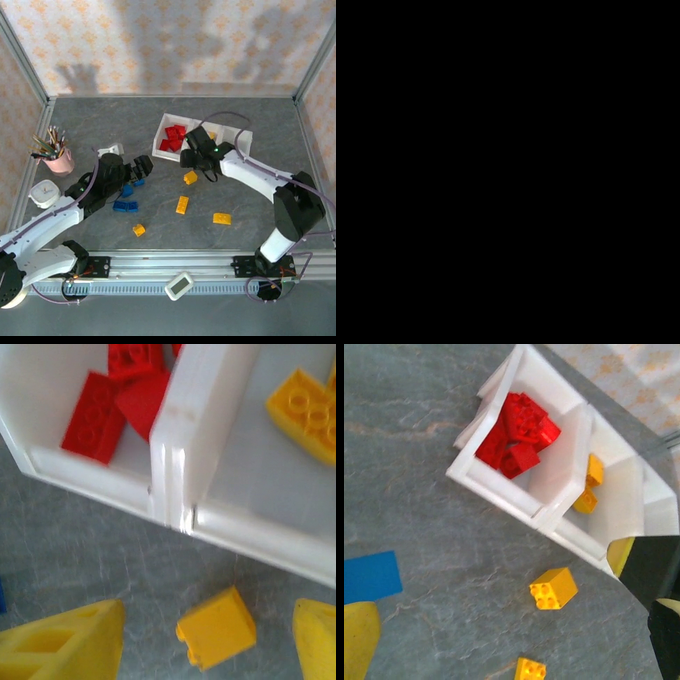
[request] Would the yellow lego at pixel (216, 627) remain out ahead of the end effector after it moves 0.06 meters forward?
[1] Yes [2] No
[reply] [2]
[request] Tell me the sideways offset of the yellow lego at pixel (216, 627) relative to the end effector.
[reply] 0.004 meters right
